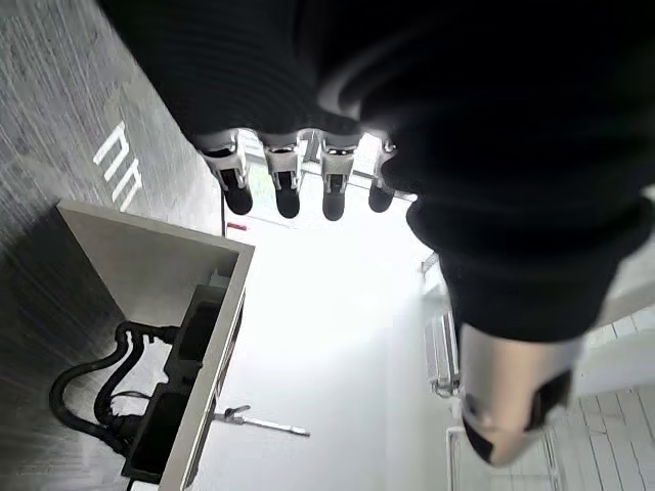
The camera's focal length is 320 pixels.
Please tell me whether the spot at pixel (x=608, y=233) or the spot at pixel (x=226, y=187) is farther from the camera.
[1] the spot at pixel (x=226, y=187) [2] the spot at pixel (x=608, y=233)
1
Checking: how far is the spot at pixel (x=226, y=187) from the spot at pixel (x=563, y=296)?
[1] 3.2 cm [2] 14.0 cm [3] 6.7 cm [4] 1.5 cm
2
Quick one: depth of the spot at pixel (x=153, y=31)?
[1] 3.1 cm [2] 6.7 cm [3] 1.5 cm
2
